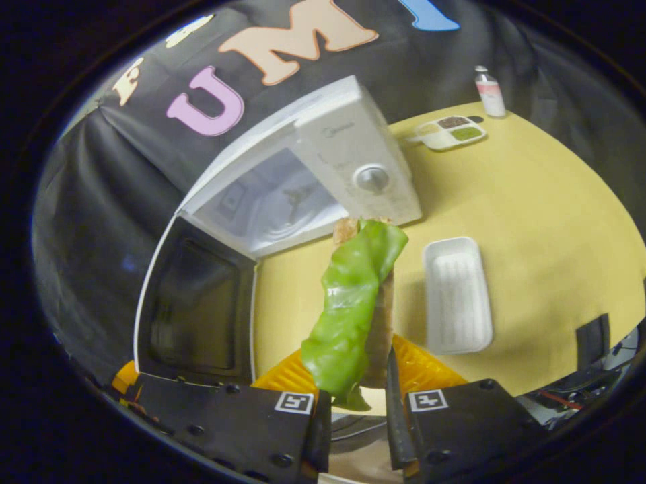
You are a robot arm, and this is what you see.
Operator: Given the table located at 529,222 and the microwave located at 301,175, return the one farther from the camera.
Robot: microwave
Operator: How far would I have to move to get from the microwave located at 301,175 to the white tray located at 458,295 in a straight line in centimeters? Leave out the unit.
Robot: 47.9
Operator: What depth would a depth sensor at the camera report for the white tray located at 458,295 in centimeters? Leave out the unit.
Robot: 22.9
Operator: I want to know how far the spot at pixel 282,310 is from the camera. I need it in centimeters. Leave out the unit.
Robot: 41.4
